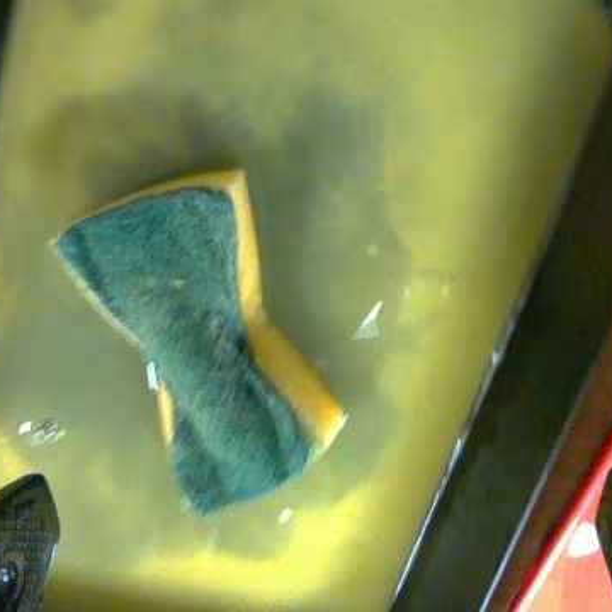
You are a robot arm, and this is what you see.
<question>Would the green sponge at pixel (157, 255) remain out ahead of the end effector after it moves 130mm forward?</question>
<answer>No.</answer>
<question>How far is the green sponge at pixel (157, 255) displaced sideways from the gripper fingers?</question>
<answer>1.8in to the left.</answer>
